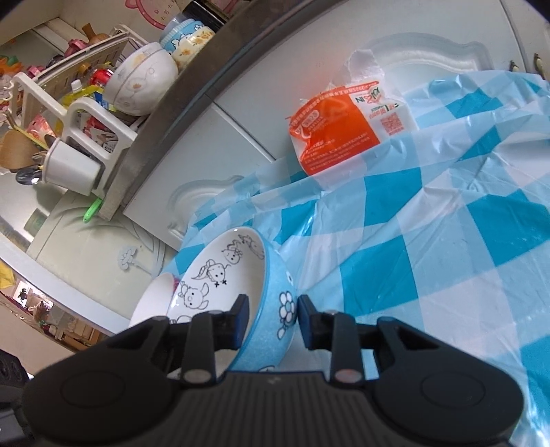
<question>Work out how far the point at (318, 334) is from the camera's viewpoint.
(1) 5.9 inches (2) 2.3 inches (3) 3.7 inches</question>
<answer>3</answer>
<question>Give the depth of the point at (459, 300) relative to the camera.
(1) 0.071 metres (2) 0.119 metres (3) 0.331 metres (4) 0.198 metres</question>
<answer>2</answer>
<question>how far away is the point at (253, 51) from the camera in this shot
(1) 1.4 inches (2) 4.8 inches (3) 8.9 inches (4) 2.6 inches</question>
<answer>3</answer>
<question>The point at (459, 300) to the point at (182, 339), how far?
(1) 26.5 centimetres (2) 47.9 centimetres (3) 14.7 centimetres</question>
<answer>3</answer>
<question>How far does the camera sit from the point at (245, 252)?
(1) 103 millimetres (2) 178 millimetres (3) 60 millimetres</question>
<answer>2</answer>
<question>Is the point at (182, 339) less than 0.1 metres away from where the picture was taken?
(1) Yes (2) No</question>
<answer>1</answer>
